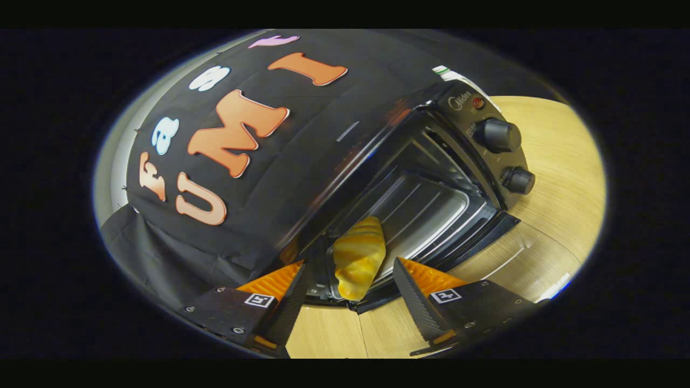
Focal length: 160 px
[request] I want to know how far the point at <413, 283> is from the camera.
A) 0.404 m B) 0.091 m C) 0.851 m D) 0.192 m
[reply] B
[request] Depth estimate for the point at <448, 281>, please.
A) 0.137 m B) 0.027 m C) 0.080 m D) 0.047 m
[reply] C
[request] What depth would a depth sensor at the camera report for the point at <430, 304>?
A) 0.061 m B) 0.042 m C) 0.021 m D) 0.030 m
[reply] A
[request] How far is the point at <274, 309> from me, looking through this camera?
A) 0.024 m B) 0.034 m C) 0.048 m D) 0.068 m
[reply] D
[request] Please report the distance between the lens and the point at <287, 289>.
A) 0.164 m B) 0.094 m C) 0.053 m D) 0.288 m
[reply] B
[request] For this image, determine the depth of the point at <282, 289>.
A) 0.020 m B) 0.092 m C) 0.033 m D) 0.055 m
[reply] B
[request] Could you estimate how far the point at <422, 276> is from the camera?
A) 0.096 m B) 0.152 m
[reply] A
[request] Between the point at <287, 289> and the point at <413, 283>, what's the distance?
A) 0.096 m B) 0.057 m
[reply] A
